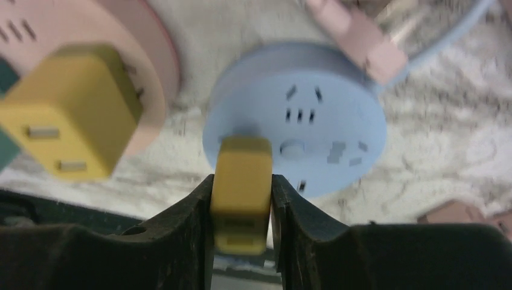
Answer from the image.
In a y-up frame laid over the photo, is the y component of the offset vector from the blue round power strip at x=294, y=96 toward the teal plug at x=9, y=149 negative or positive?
negative
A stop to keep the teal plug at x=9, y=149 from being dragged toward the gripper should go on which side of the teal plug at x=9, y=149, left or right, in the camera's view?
right
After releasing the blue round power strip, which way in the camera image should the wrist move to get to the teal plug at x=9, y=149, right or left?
left
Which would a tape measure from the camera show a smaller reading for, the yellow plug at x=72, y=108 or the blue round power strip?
the yellow plug
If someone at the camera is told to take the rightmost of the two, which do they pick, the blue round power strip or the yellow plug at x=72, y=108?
the blue round power strip
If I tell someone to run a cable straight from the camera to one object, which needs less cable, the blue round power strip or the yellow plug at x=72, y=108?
the yellow plug
